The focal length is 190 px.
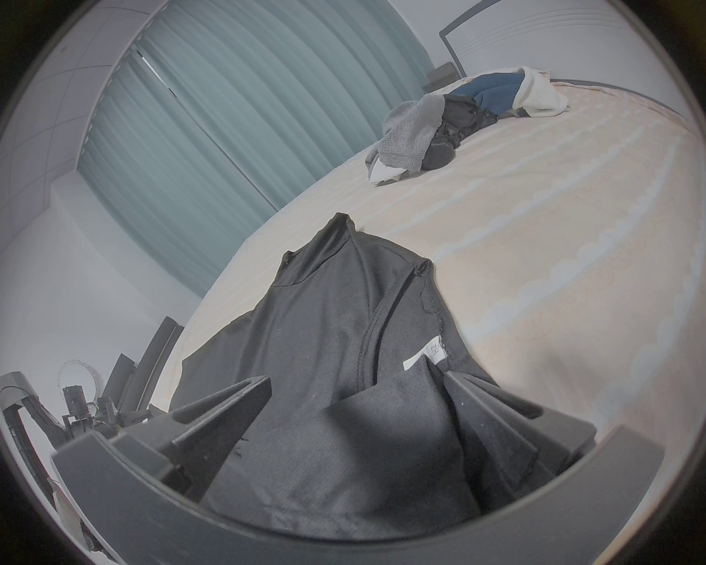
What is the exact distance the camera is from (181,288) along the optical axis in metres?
1.947

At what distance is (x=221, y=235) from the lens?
66.41 inches

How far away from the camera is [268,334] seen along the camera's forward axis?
238 millimetres

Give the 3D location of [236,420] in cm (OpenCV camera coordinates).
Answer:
(-4.8, 5.7, 6.1)

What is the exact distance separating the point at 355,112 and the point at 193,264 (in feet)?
7.520

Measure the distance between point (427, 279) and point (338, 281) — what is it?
0.344 feet

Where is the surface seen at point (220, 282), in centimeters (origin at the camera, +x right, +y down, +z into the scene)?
(-67.1, 0.0, 85.4)

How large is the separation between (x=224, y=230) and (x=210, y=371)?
1838mm

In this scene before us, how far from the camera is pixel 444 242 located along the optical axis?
0.168m

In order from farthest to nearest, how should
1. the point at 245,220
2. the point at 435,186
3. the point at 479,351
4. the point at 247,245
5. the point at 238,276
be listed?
1. the point at 245,220
2. the point at 247,245
3. the point at 238,276
4. the point at 435,186
5. the point at 479,351

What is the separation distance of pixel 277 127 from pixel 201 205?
1.027 m

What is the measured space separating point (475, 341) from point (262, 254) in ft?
2.073

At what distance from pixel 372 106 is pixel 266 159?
35.90 inches

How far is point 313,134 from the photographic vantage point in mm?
1203

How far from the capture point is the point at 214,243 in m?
1.739

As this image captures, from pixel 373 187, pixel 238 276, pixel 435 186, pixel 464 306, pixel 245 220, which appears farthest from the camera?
pixel 245 220

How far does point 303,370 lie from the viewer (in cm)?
15.9

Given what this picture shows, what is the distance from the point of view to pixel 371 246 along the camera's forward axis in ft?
0.716

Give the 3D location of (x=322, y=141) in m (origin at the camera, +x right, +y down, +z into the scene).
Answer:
(-0.228, -1.072, 1.238)

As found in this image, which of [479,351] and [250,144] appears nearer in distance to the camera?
[479,351]

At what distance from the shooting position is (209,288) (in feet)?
7.005

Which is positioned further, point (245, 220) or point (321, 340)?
point (245, 220)

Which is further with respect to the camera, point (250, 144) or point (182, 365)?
point (250, 144)
